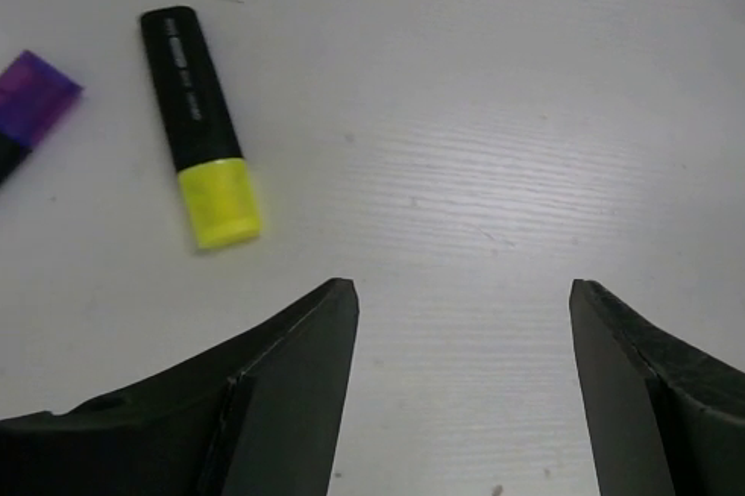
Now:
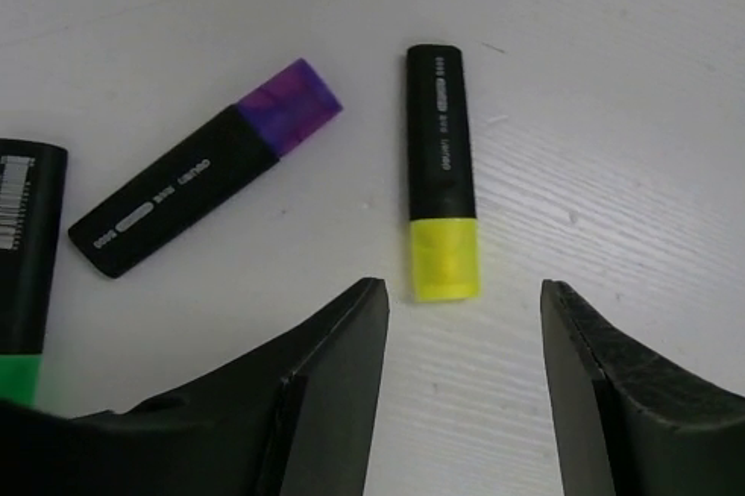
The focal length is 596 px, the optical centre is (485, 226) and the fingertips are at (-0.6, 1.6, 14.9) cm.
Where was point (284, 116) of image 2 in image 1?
[22, 107]
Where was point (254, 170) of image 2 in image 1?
[8, 166]
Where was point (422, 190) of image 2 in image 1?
[179, 144]
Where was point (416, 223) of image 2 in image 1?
[182, 175]
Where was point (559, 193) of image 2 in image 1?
[332, 120]
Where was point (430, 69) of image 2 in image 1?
[161, 31]
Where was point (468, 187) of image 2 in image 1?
[227, 131]
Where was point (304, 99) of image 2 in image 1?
[38, 87]
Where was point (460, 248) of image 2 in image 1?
[231, 187]
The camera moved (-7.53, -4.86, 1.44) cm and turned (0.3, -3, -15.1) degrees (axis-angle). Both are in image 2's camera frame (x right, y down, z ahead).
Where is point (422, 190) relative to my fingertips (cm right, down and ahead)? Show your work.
Same point in image 1: (179, 144)
Lens distortion: small
Without the rotation = (179, 144) rotated by (-0.3, 3, 15.1) degrees = (248, 78)
Parallax in x = 248 − 422 = -174 px
Pixels from centre = 248 − 485 = -237 px
Depth = (focal length × move right − pixels from centre × move ahead) ÷ parallax = (596 × (-7.53) − (-237) × 1.44) ÷ (-174) = (-4487.88 − (-341.28)) ÷ (-174) = -4146.6 ÷ (-174) = 23.8 cm
Right of the camera = (x − centre x) × depth ÷ focal length = (422 − 485) × 23.8 ÷ 596 = -2.5 cm
Down from the camera = (y − centre y) × depth ÷ focal length = (190 − 226) × 23.8 ÷ 596 = -1.4 cm
From the fingertips = (right, down, depth) − fingertips = (-2.5, -1.4, 23.8) − (-0.6, 1.6, 14.9) = (-1.9, -3.0, 8.9) cm
If I closed now, would that point be between the fingertips? no
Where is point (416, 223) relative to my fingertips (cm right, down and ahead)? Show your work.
Same point in image 1: (182, 175)
Lens distortion: small
Without the rotation = (182, 175) rotated by (-0.3, 3, 15.1) degrees = (243, 108)
Parallax in x = 243 − 416 = -173 px
Pixels from centre = 243 − 485 = -242 px
Depth = (focal length × move right − pixels from centre × move ahead) ÷ parallax = (596 × (-7.53) − (-242) × 1.44) ÷ (-173) = (-4487.88 − (-348.48)) ÷ (-173) = -4139.4 ÷ (-173) = 23.9 cm
Right of the camera = (x − centre x) × depth ÷ focal length = (416 − 485) × 23.9 ÷ 596 = -2.8 cm
Down from the camera = (y − centre y) × depth ÷ focal length = (223 − 226) × 23.9 ÷ 596 = -0.1 cm
From the fingertips = (right, down, depth) − fingertips = (-2.8, -0.1, 23.9) − (-0.6, 1.6, 14.9) = (-2.2, -1.7, 9.0) cm
If I closed now, would that point be between the fingertips? no
